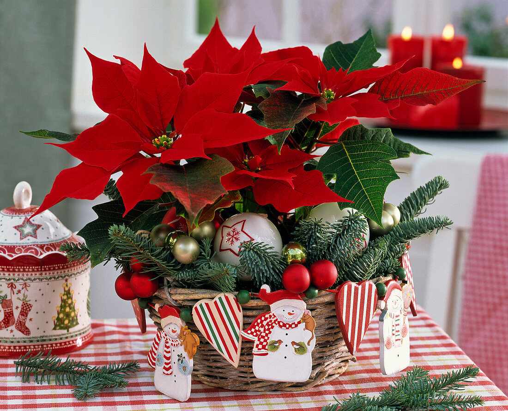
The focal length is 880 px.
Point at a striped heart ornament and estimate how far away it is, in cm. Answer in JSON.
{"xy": [221, 324], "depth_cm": 82.8}
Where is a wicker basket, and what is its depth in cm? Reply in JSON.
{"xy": [244, 376], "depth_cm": 87.7}
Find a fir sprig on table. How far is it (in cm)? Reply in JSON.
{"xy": [417, 394], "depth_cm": 84.8}
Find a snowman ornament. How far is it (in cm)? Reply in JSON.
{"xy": [282, 338], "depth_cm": 83.8}
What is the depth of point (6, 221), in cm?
95.9
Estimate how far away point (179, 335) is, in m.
0.853
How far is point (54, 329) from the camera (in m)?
0.967
